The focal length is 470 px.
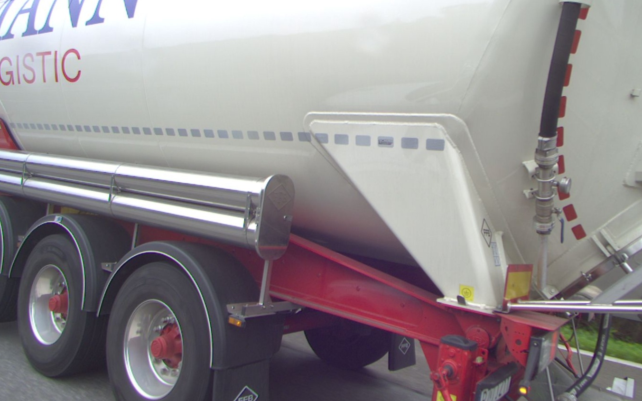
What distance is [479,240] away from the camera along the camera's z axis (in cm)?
226

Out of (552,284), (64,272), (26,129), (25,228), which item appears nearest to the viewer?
(552,284)

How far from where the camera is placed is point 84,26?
3.71 m

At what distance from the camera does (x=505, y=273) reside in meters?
2.24

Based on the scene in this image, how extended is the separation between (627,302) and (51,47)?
4316 mm

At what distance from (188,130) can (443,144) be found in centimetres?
181

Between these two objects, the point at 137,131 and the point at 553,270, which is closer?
the point at 553,270

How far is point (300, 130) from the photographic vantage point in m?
2.46

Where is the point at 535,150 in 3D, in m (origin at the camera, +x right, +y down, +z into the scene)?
(0.85, -0.19, 1.80)

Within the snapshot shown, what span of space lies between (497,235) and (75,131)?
347 centimetres

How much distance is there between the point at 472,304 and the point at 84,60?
349 centimetres

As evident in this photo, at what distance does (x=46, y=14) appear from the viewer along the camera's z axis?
409 cm

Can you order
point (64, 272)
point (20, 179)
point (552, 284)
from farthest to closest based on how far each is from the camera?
point (20, 179), point (64, 272), point (552, 284)

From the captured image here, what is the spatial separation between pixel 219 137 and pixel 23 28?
8.51 feet

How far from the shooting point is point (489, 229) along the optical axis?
7.07 ft

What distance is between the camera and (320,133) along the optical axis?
2.45m

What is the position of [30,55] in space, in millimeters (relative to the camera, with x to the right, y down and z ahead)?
(-2419, -1164, 4211)

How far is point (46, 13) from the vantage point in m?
4.09

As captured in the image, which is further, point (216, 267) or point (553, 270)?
point (216, 267)

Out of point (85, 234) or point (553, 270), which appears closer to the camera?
point (553, 270)

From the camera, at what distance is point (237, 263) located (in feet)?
11.0

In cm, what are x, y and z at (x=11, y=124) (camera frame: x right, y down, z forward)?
(-293, -69, 477)

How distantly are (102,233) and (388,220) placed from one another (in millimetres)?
2490
